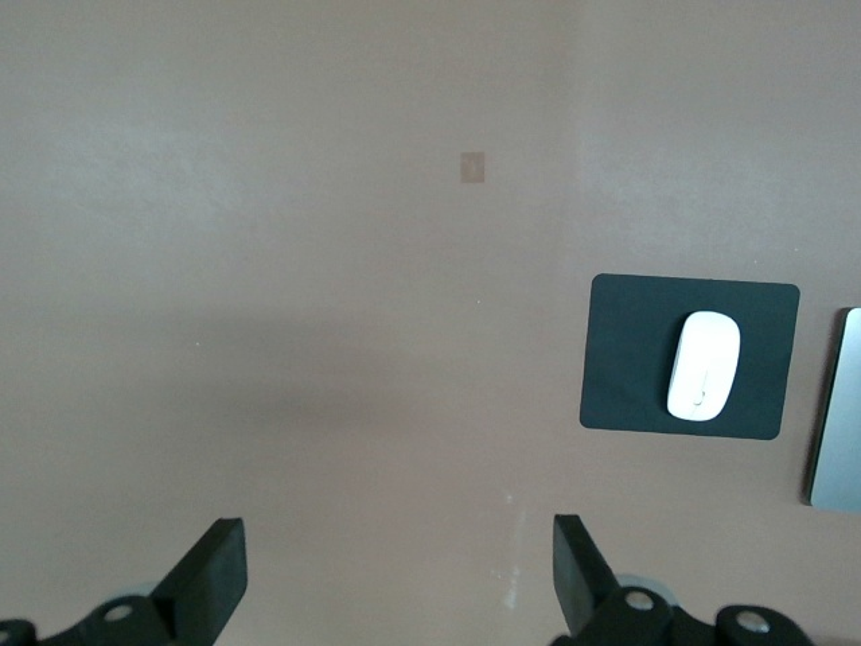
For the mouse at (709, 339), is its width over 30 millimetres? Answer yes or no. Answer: Yes.
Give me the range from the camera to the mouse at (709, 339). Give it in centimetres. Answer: That's 51.9 centimetres.
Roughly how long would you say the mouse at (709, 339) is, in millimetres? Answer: 112 millimetres.
